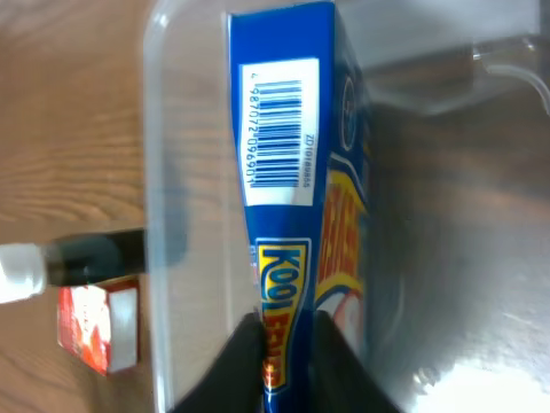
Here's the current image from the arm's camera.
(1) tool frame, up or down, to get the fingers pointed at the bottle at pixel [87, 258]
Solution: down
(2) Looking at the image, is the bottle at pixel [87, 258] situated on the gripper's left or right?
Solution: left
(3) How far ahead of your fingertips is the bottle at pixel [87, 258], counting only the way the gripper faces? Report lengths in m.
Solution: 0.113 m
